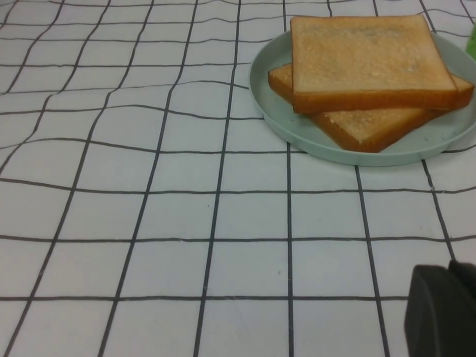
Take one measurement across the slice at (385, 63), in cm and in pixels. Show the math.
True size: about 11.4 cm
Endpoints: (292, 65), (443, 62)
Size in the image = sqrt((443 - 292)^2 + (65 - 62)^2) = 151 px
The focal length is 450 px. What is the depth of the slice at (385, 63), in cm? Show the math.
Distance from the camera = focal length * true size / size in the image = 450 * 11.4 / 151 = 34.0 cm
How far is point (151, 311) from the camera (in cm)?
24.5
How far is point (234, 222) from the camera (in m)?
0.286
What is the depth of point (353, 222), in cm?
28.6
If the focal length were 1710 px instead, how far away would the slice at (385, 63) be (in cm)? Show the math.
Distance from the camera = focal length * true size / size in the image = 1710 * 11.4 / 151 = 129.1 cm
